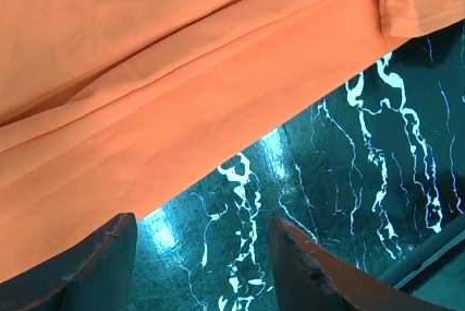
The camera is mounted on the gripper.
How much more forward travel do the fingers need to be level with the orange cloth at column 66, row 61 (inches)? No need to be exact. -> ~5 in.
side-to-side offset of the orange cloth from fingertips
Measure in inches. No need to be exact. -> 3 in to the left.
